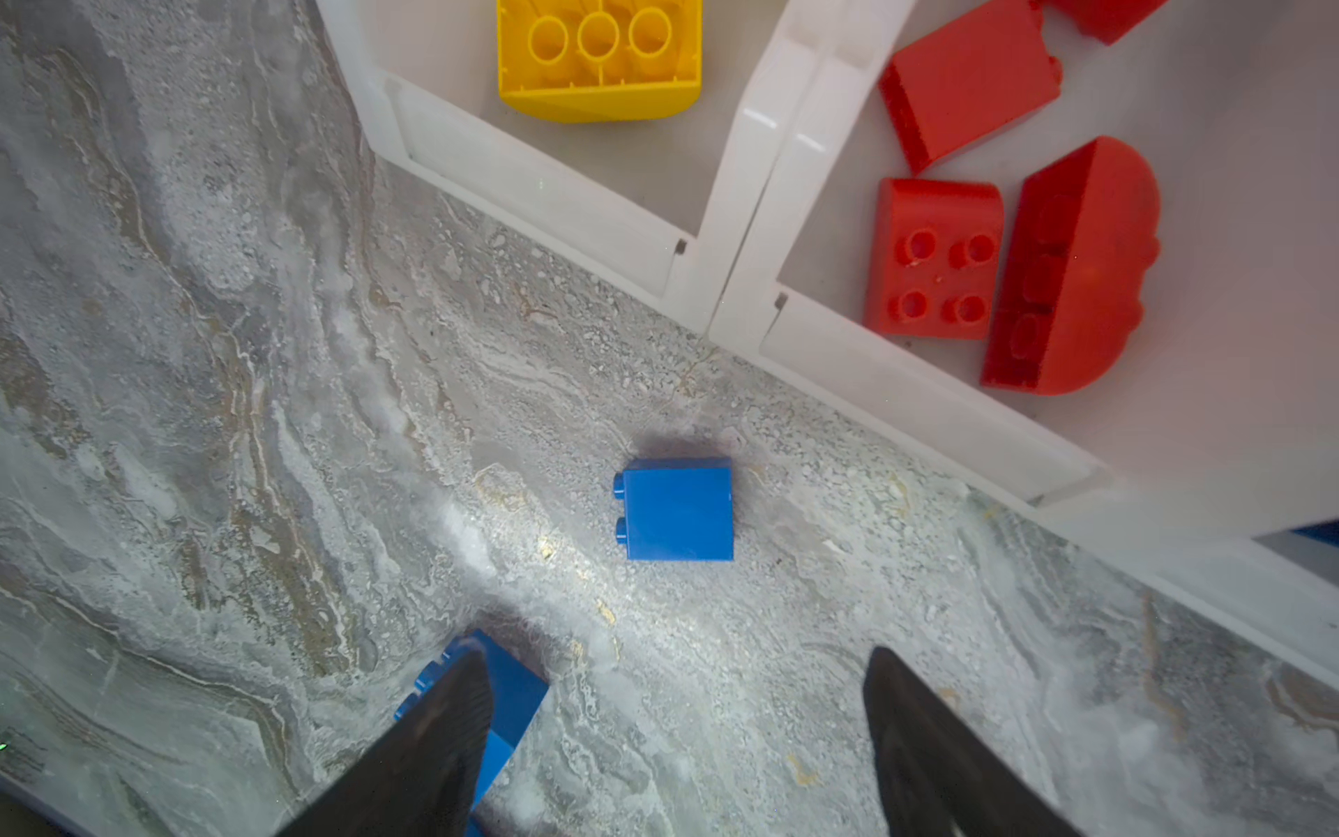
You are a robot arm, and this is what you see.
### gripper aperture needed for the blue brick located at column 676, row 524?
The real-world width of the blue brick located at column 676, row 524 is close to 3.8cm.

### Is it the blue brick located at column 676, row 524 or the red lego located at column 1085, row 228 that's farther from the camera?
Of the blue brick located at column 676, row 524 and the red lego located at column 1085, row 228, the more remote from the camera is the blue brick.

